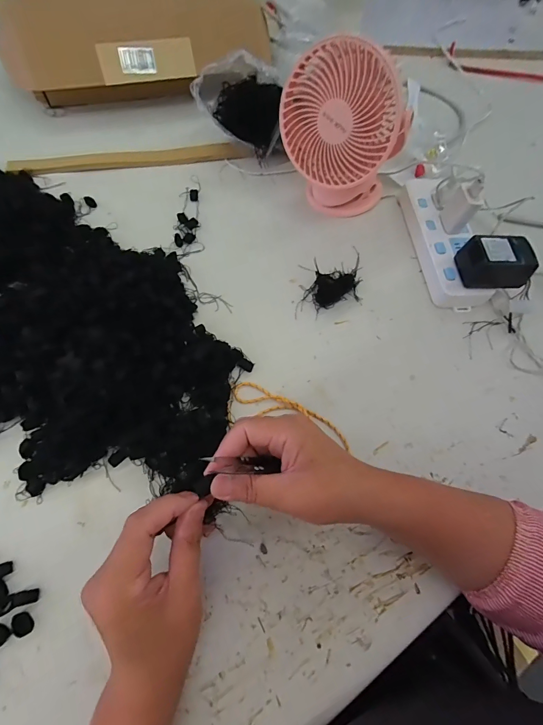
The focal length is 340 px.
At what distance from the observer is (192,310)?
40.2 centimetres

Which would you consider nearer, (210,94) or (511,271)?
(511,271)

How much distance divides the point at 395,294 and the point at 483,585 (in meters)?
0.314

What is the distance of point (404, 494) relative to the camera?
249mm

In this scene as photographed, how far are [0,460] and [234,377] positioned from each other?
237 millimetres

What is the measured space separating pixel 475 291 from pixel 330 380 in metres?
0.217

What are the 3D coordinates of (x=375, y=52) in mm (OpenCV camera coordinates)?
(103, -307, 333)

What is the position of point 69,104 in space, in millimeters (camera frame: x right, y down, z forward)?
(-344, -438, 571)

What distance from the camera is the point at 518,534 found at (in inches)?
10.13

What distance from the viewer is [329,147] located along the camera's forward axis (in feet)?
1.320

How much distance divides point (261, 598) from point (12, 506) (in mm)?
241

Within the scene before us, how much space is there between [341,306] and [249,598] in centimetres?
32.1

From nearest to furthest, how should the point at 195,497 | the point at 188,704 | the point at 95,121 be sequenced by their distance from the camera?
the point at 195,497 < the point at 188,704 < the point at 95,121

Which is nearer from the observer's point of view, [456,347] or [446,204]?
[456,347]

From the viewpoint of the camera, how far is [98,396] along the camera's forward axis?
0.289 metres

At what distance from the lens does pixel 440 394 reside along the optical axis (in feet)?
1.265

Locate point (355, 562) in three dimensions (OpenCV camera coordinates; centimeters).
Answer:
(7.6, 18.0, 30.3)

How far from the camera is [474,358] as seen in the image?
0.405 m

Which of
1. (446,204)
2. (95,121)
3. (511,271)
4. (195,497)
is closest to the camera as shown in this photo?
(195,497)

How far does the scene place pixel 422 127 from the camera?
0.611 meters

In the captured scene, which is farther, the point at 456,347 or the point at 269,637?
the point at 456,347

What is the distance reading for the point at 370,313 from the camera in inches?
16.64

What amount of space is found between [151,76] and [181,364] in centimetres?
50.3
